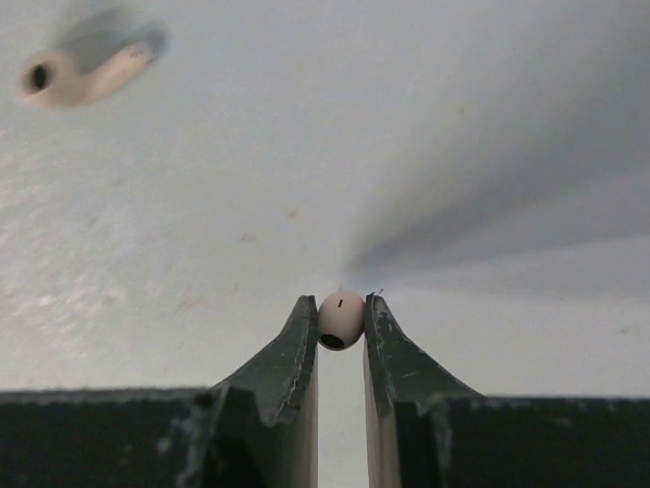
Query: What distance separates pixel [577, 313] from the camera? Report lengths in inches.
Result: 6.5 inches
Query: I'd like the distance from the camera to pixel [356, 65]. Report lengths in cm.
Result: 11.9 centimeters
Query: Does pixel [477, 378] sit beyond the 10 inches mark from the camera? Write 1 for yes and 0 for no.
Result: 0
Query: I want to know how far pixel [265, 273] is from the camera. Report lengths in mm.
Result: 162 millimeters
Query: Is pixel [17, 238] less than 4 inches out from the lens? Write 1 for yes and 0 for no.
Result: 0
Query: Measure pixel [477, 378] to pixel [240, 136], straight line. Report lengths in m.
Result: 0.134 meters
